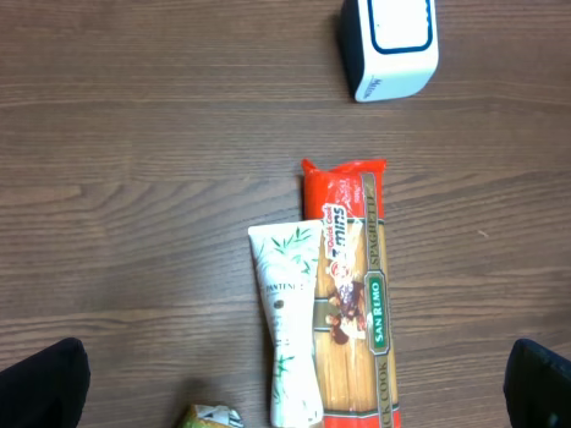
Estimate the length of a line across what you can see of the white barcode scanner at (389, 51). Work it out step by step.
Physical span ≈ 10.4 cm
Endpoints: (342, 51), (438, 51)
Apparent span = 438 − 342 = 96 px
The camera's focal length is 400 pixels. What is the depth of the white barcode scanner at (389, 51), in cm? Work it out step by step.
Distance from the camera = focal length × physical span / apparent span = 400 × 10.4 / 96 = 43.3 cm
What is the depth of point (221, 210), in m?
0.413
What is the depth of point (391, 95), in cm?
46.9
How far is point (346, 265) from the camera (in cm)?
38.8
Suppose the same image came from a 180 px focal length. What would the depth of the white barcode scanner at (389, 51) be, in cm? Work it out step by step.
Distance from the camera = focal length × physical span / apparent span = 180 × 10.4 / 96 = 19.5 cm
